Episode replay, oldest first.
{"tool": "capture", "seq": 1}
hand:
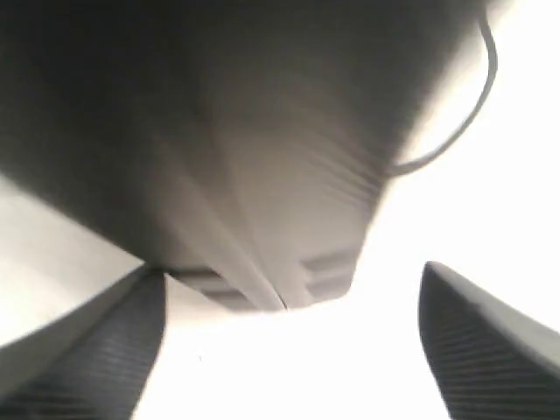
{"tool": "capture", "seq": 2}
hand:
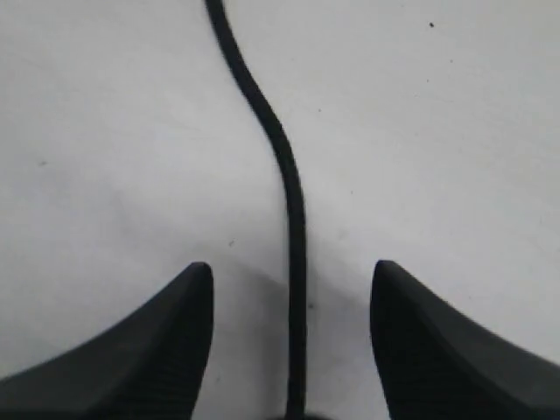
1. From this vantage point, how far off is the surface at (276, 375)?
approximately 16.3 centimeters
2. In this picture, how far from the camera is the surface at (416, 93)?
approximately 18.4 centimeters
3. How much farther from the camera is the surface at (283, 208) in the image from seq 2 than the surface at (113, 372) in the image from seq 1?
8.6 centimeters
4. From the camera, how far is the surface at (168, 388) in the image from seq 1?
approximately 19.0 centimeters
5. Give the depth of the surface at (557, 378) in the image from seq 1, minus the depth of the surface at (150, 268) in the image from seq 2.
-10.2 centimeters
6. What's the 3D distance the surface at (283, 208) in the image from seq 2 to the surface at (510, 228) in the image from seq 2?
approximately 9.3 centimeters
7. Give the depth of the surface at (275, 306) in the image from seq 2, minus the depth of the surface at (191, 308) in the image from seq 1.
-3.8 centimeters
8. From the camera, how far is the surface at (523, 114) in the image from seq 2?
approximately 18.5 centimeters
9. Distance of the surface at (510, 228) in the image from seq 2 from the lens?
approximately 17.7 centimeters
